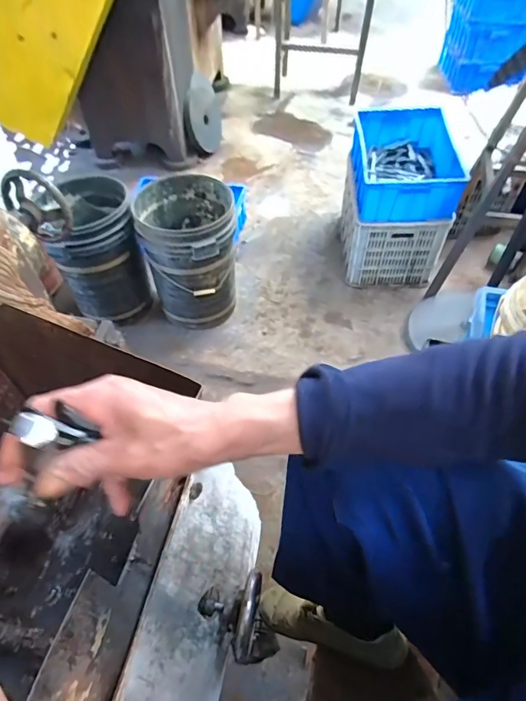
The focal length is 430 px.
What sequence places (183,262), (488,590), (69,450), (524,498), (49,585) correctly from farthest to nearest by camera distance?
1. (183,262)
2. (49,585)
3. (524,498)
4. (488,590)
5. (69,450)

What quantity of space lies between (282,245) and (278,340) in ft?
2.29

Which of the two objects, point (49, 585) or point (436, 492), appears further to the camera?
point (49, 585)

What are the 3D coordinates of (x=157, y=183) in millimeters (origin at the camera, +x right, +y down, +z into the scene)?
(-403, -574, 1839)

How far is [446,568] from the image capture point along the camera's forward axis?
1.047ft

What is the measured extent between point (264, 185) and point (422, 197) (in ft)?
3.78

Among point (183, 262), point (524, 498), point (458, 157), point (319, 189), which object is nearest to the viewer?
point (524, 498)

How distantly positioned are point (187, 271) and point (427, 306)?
3.251ft

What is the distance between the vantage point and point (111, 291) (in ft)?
5.90

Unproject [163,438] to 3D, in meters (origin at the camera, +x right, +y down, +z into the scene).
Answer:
(-0.064, 0.059, 0.265)

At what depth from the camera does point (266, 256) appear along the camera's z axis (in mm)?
2343

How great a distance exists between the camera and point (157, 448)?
0.26m

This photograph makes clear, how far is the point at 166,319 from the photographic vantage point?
6.381 feet

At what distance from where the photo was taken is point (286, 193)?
8.842ft

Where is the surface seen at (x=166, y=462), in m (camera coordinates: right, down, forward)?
(-0.063, 0.075, 0.265)

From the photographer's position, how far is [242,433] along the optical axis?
28.4cm

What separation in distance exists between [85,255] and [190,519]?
1395 millimetres

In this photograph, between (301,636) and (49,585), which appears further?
(301,636)

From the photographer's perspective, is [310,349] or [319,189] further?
[319,189]

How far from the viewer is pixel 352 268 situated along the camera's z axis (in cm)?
207.0

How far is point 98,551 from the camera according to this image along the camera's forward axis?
48.1 centimetres

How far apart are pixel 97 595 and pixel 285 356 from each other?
1.47 meters

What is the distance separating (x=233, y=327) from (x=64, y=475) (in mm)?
1668
